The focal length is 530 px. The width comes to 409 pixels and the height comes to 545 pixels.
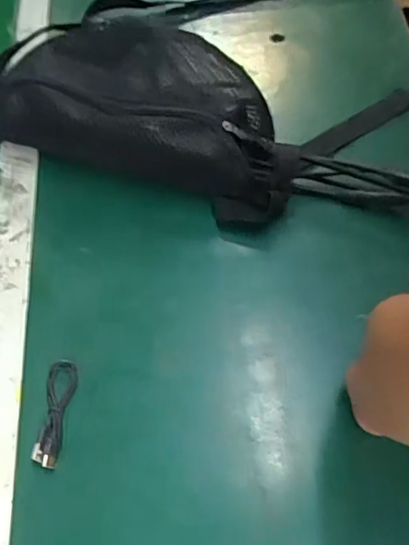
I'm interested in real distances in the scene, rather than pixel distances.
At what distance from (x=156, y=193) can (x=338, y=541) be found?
311 mm

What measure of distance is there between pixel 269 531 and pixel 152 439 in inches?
4.07

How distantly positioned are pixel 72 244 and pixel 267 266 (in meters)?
0.176

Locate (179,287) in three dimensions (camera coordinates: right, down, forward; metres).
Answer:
(-0.021, 0.013, 0.442)

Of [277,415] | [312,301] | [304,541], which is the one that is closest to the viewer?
[304,541]

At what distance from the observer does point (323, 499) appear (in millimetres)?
356

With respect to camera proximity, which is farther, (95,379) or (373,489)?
(95,379)

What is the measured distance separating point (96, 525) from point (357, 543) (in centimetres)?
17.9

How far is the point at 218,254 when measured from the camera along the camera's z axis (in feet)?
1.491

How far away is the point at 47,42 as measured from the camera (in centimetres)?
53.9

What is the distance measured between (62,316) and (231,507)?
8.26 inches

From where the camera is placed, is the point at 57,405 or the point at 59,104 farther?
the point at 59,104

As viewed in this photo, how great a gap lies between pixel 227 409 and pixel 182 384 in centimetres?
4.0

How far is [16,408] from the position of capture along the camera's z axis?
1.286 ft

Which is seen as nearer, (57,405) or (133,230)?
(57,405)

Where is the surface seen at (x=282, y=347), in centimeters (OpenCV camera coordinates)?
(6.1, 6.0, 41.4)

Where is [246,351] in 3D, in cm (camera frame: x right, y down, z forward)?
(3.3, 6.3, 41.5)

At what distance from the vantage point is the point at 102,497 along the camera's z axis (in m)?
0.358

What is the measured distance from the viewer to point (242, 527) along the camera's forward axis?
13.81 inches

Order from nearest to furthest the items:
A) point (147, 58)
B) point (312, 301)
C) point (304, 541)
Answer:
point (304, 541), point (312, 301), point (147, 58)

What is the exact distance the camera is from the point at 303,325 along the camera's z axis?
42.4 cm

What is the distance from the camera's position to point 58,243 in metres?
0.485

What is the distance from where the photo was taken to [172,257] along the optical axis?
1.486 feet
